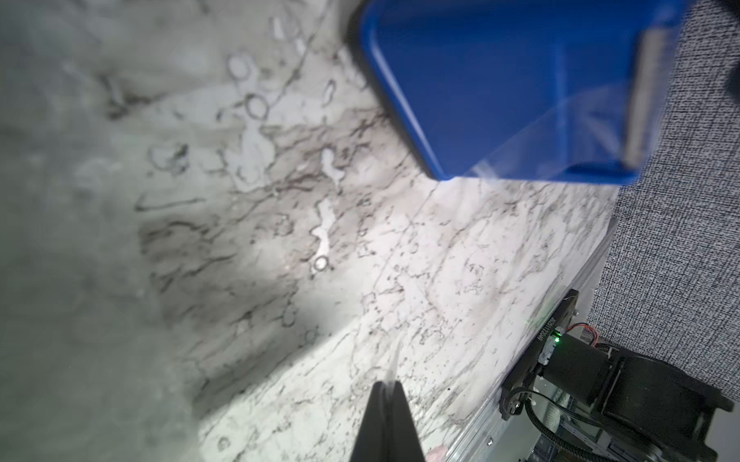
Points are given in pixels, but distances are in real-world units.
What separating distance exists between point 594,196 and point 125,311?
1.335ft

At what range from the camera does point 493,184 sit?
0.147 m

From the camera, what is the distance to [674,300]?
0.461m

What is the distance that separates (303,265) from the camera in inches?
3.33

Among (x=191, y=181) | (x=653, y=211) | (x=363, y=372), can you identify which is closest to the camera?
(x=191, y=181)

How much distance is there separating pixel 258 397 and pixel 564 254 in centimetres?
32.7

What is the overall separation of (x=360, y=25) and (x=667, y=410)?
0.375m

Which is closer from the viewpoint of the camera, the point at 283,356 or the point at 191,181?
the point at 191,181

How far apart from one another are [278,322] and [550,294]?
0.334 metres

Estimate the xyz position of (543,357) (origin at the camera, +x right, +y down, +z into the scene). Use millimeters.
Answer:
(209, 143, 318)

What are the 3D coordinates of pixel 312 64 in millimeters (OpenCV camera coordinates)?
(-14, -38, 68)

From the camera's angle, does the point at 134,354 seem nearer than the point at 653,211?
Yes

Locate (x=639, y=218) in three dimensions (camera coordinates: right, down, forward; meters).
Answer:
(0.466, -0.020, 0.454)

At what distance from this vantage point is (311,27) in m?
0.065

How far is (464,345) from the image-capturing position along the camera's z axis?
18.9 cm

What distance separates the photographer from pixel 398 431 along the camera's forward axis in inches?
2.51

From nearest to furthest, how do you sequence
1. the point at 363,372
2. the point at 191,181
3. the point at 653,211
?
the point at 191,181
the point at 363,372
the point at 653,211

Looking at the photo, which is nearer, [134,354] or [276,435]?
[134,354]

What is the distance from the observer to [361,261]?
0.100 m

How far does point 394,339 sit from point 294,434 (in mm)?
54

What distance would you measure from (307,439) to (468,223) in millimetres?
118

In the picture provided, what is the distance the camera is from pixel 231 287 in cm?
7.2

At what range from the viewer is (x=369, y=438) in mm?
61
